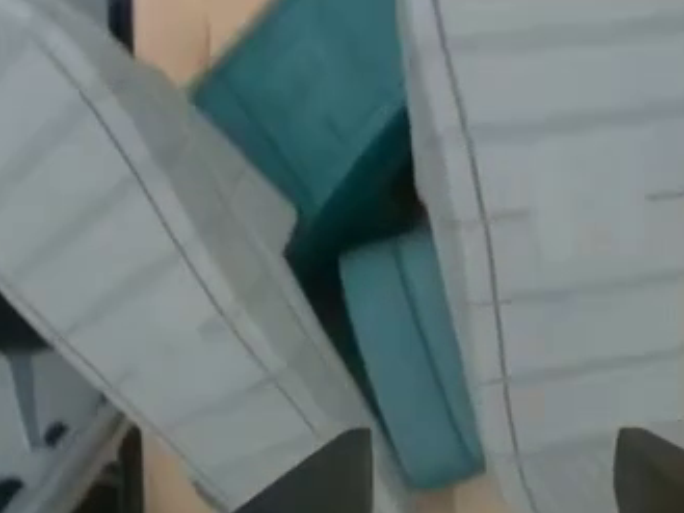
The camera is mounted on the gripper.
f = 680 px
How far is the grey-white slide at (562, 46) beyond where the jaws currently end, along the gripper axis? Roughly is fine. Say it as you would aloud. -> eleven centimetres
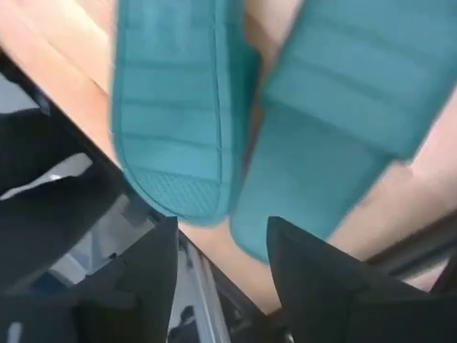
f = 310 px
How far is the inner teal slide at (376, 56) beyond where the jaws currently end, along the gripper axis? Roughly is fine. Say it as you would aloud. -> eight centimetres
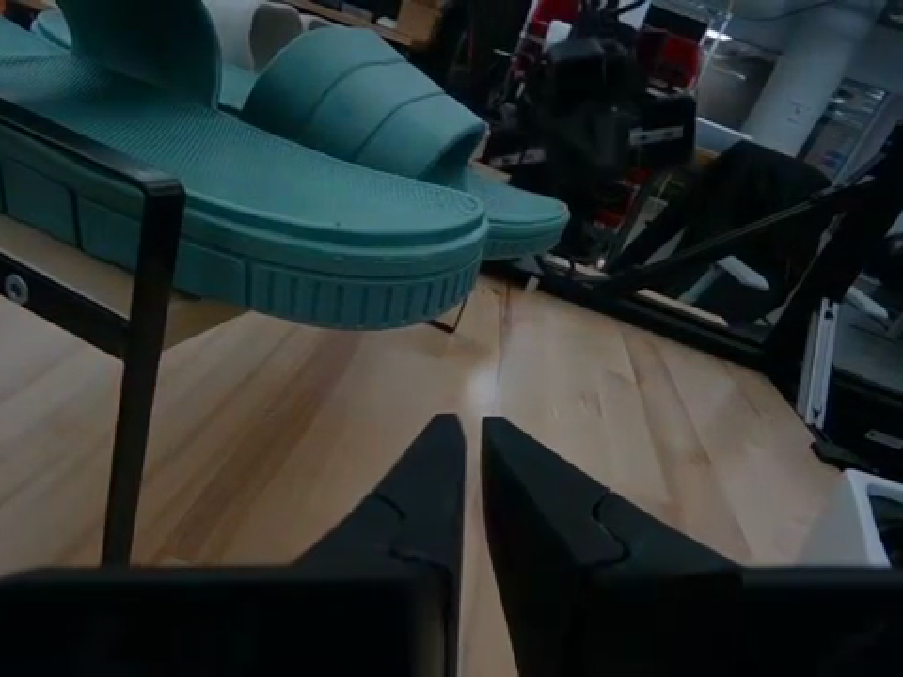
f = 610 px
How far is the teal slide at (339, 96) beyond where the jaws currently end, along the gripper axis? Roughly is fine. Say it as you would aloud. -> seventeen centimetres
